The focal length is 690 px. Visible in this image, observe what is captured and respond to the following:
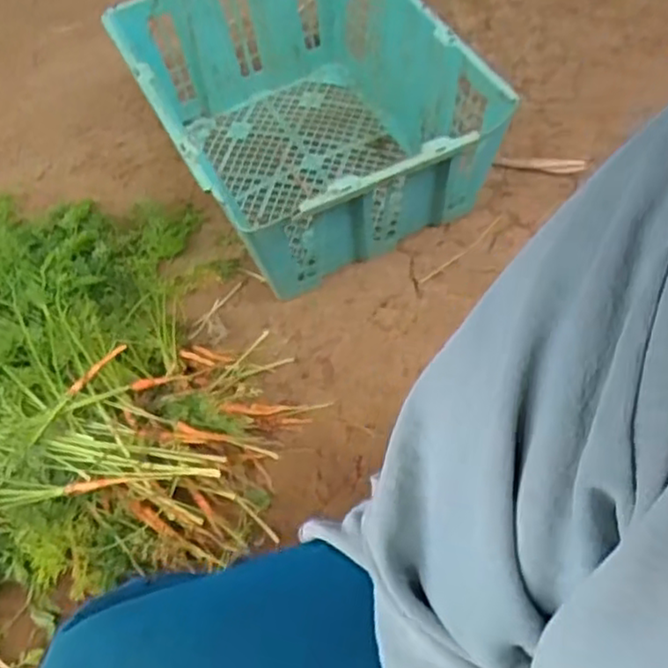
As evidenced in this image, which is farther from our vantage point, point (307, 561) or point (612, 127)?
point (612, 127)

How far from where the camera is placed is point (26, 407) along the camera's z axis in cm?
80.9

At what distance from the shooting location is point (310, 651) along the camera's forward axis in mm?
392

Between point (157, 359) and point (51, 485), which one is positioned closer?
point (51, 485)

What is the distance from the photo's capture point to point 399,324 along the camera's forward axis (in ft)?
2.986

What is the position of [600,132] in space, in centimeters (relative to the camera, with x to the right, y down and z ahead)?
(40.0, -30.3, 103.2)

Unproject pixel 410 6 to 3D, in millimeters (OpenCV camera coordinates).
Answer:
(102, -438, 914)

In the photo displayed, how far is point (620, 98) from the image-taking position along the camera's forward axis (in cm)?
107.6

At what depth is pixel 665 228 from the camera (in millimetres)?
156

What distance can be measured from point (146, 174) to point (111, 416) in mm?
433

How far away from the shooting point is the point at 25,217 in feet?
3.412

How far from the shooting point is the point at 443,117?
981 millimetres

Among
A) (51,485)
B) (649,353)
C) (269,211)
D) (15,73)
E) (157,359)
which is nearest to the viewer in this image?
(649,353)

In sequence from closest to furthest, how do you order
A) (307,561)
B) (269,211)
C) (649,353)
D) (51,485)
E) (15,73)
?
(649,353) → (307,561) → (51,485) → (269,211) → (15,73)

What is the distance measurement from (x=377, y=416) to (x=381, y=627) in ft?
1.682

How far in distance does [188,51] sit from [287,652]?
92.6 centimetres

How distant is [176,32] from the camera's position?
1029 millimetres

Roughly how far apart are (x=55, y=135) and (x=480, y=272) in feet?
2.410

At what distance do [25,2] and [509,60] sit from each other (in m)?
0.943

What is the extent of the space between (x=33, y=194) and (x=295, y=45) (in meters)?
0.476

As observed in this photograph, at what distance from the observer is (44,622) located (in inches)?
29.25

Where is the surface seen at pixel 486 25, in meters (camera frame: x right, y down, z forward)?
(0.255, -0.518, 1.146)

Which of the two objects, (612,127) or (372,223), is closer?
(372,223)
